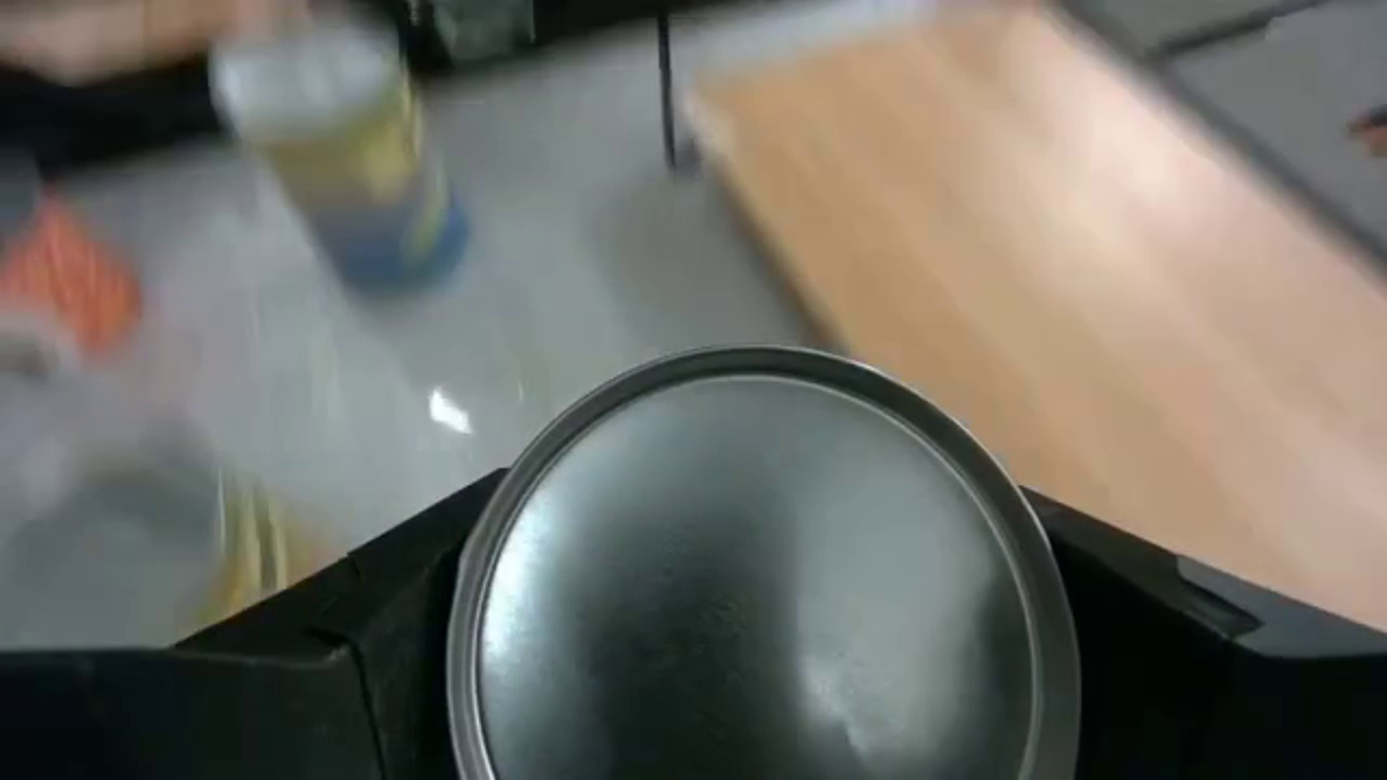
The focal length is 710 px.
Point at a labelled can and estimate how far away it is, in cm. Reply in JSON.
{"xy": [315, 98], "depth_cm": 24.9}
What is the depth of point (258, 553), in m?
0.18
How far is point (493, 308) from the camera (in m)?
0.32
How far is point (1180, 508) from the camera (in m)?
0.22
